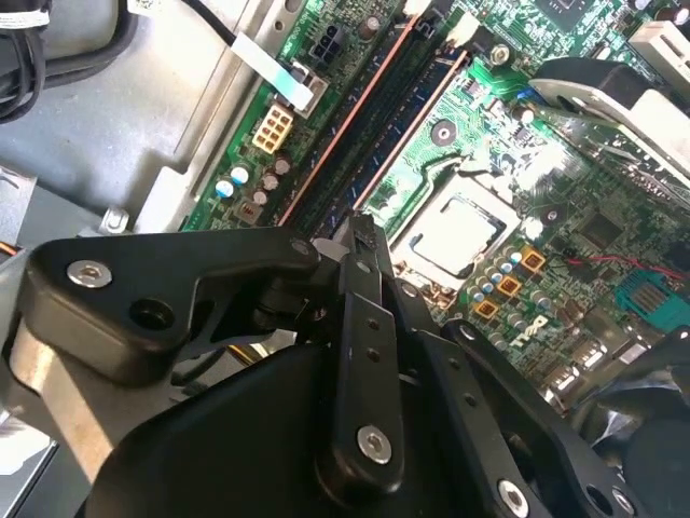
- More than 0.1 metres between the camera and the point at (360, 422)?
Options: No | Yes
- No
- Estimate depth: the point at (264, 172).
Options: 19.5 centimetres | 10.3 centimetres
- 19.5 centimetres
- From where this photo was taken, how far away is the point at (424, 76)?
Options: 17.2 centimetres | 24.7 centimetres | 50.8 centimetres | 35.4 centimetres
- 17.2 centimetres
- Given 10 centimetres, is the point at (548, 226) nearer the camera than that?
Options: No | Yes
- No
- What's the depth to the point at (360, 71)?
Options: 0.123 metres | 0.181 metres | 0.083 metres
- 0.181 metres
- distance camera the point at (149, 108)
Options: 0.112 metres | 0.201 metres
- 0.201 metres
